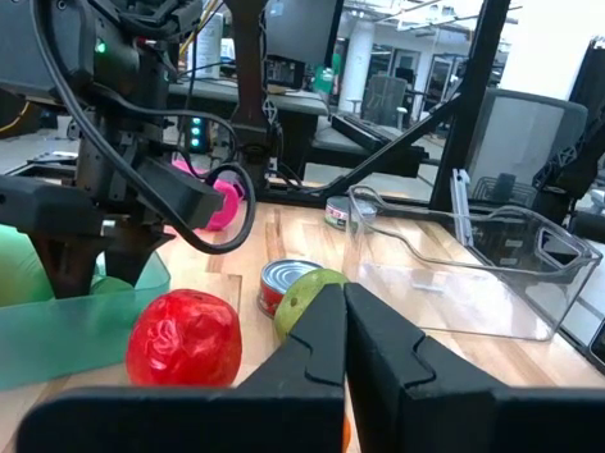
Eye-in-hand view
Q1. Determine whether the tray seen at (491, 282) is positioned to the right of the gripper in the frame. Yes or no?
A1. yes

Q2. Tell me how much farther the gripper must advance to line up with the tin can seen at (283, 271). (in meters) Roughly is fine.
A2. approximately 0.30 m

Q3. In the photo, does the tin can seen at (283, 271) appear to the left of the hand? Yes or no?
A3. yes

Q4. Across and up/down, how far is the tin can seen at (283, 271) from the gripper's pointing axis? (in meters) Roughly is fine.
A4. left: 0.03 m, down: 0.14 m

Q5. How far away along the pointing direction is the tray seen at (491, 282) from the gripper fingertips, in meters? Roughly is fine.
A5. approximately 0.28 m

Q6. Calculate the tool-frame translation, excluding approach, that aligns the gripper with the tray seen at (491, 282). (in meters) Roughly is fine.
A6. right: 0.18 m, down: 0.14 m

